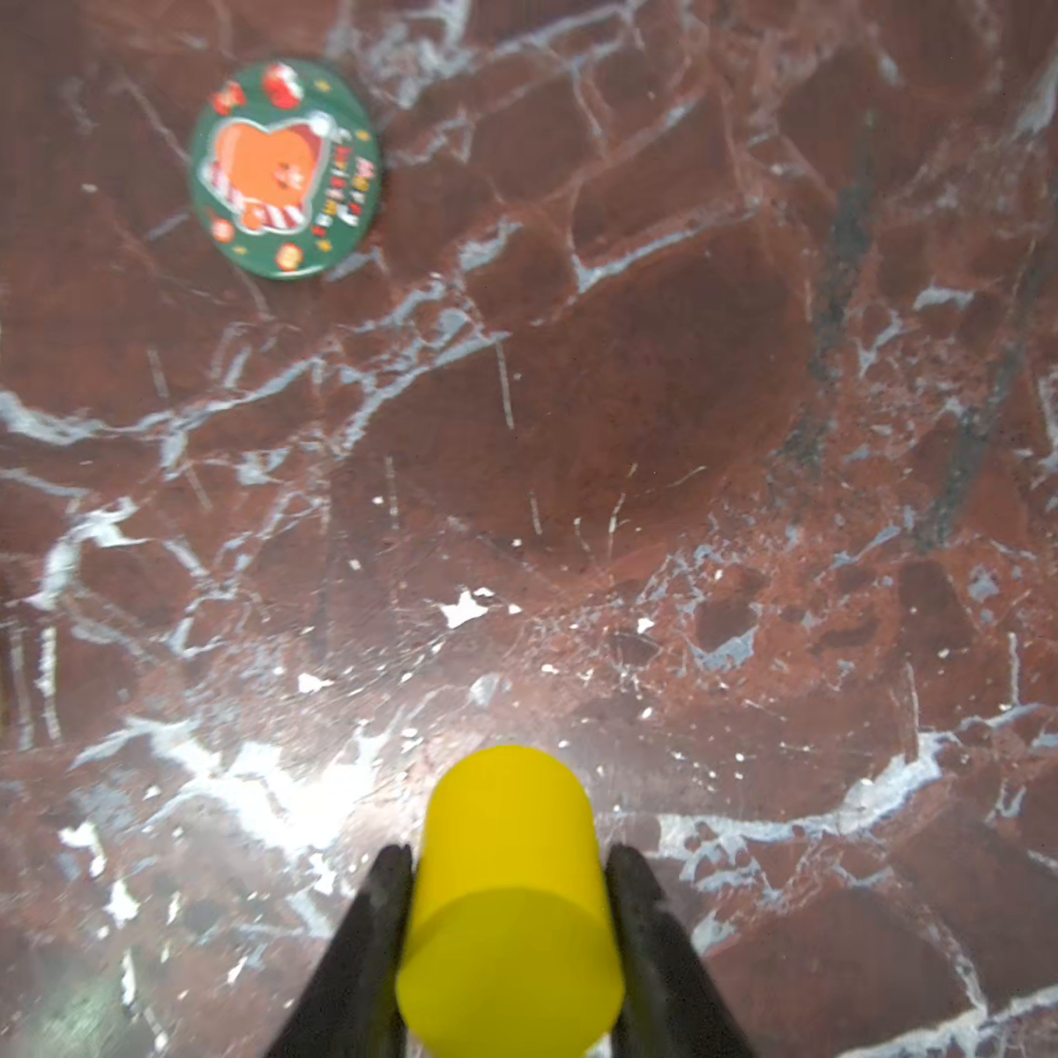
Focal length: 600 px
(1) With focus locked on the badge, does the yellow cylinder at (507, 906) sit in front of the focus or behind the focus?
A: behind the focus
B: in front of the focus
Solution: B
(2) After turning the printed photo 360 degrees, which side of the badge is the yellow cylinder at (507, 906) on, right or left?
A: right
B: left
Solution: A
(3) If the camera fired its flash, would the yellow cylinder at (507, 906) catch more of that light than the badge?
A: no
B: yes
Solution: B
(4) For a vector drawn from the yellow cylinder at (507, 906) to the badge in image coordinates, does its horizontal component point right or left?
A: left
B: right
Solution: A
